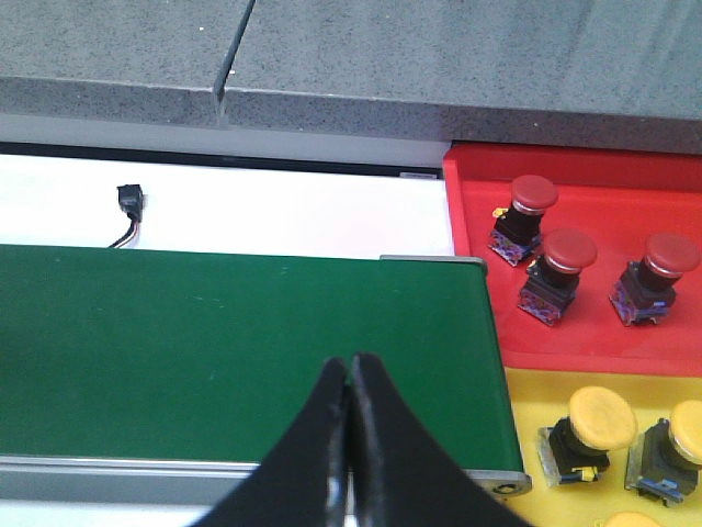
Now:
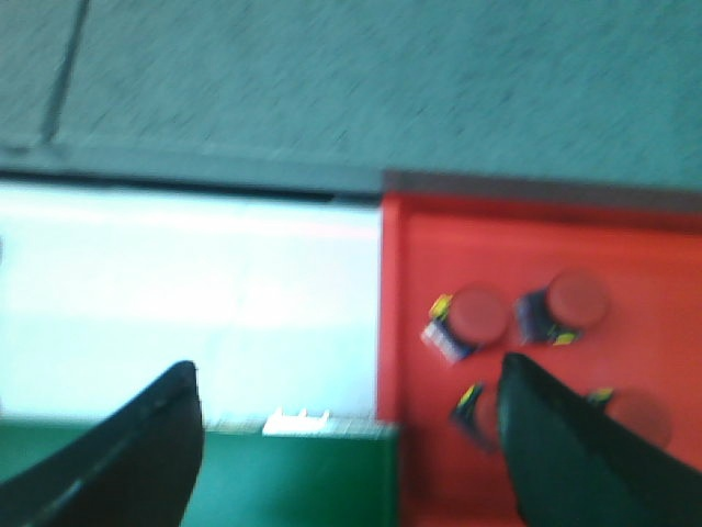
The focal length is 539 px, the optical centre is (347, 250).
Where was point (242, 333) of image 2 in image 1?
[341, 247]
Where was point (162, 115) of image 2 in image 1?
[297, 80]
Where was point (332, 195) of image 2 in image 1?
[400, 173]
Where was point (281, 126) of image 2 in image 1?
[378, 87]
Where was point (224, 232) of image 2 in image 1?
[320, 190]
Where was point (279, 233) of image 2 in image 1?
[363, 191]
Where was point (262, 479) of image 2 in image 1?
[384, 284]
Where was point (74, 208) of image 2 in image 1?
[205, 174]
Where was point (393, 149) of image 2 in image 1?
[457, 99]
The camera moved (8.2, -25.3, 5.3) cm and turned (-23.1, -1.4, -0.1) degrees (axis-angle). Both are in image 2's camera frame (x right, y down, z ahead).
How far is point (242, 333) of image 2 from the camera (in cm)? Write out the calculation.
Same point in image 1: (341, 247)
Lens distortion: small
Corrected for the turn = (341, 247) rotated by (23.1, 1.4, 0.1) degrees = (355, 17)
Shift in y = 17 − 333 = -316 px
Pixels from centre = 17 − 250 = -233 px
Depth = (focal length × move down − pixels from centre × move ahead) ÷ shift = (539 × (-25.3) − (-233) × 5.3) ÷ (-316) = (-13636.7 − (-1234.9)) ÷ (-316) = -12401.8 ÷ (-316) = 39.2 cm
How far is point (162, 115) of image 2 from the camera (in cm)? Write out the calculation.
Same point in image 1: (297, 80)
Lens distortion: small
Corrected for the turn = (297, 80) rotated by (23.1, 1.4, 0.1) degrees = (300, -211)
Shift in y = -211 − 115 = -326 px
Pixels from centre = -211 − 250 = -461 px
Depth = (focal length × move down − pixels from centre × move ahead) ÷ shift = (539 × (-25.3) − (-461) × 5.3) ÷ (-326) = (-13636.7 − (-2443.3)) ÷ (-326) = -11193.4 ÷ (-326) = 34.3 cm
